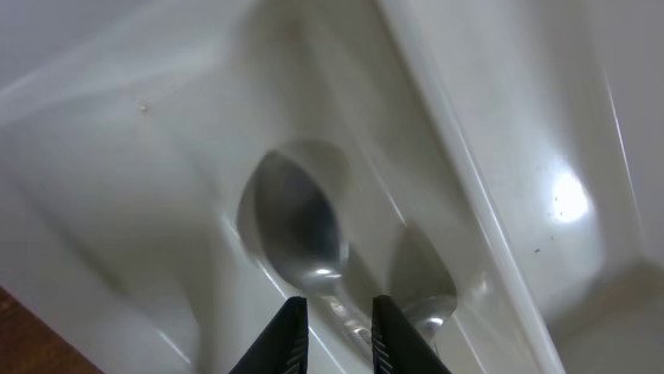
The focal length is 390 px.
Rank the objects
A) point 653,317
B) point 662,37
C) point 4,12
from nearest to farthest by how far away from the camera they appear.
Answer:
1. point 4,12
2. point 662,37
3. point 653,317

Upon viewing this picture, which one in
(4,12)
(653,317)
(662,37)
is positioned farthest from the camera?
(653,317)

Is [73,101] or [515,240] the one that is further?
[515,240]

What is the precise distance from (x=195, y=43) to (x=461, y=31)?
0.260 ft

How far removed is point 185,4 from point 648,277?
0.206 metres

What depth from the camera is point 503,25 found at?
11.8 centimetres

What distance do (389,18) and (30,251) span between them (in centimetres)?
13.6

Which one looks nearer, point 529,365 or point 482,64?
point 482,64

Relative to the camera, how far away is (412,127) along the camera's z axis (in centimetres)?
12.6

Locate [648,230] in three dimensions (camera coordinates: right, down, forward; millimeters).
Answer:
(129, 18, 152)

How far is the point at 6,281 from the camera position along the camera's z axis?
0.129 meters

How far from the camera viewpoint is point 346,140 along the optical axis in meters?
0.125

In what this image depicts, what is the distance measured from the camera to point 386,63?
11.8cm

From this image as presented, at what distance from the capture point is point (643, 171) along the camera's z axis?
0.464ft

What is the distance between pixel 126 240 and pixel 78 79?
2.02 inches

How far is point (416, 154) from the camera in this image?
0.129 metres

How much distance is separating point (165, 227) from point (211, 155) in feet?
0.096

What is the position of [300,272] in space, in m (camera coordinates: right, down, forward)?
(-0.011, 0.030, 0.137)

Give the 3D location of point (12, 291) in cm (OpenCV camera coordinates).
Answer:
(-10.6, 3.5, 13.1)

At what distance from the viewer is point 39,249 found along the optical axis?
127 millimetres

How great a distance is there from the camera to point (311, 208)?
0.129 meters

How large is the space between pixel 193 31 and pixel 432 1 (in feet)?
0.230

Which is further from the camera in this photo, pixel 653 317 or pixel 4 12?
pixel 653 317
